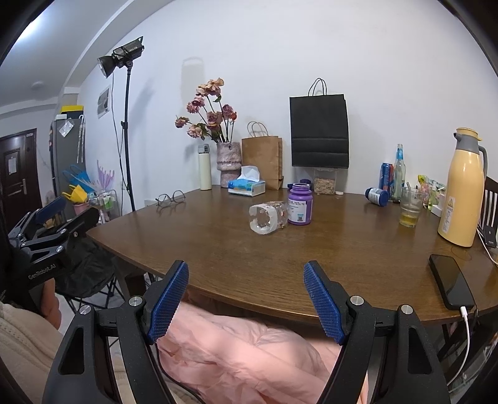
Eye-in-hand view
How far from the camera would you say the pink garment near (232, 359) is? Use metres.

0.173

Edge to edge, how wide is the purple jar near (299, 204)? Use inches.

2.4

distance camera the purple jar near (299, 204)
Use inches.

18.1

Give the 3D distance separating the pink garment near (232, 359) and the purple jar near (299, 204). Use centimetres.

37.6

